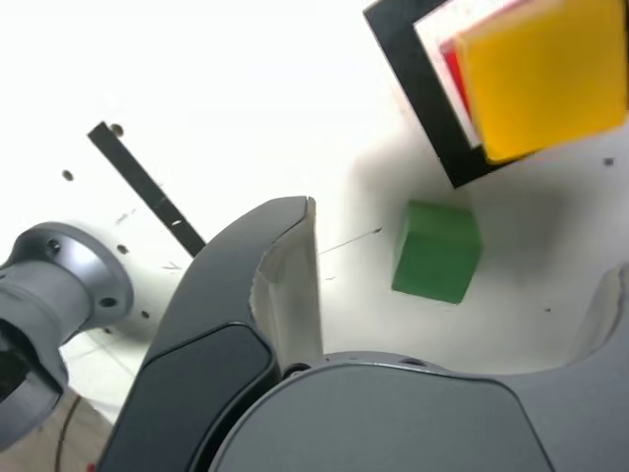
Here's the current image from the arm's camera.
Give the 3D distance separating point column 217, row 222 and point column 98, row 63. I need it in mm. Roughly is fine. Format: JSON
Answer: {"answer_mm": 121}
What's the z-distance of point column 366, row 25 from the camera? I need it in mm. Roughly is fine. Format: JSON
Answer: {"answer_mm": 188}
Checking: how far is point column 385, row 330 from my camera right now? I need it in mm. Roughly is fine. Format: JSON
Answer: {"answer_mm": 288}
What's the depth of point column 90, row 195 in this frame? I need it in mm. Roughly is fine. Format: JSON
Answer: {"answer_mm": 284}
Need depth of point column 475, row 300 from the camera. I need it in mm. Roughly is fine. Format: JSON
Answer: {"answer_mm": 256}
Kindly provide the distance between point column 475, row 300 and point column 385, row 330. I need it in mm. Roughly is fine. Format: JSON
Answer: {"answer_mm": 69}
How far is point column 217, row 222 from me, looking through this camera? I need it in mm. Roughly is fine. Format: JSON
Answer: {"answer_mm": 270}
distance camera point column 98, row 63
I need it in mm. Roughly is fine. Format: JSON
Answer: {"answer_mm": 230}
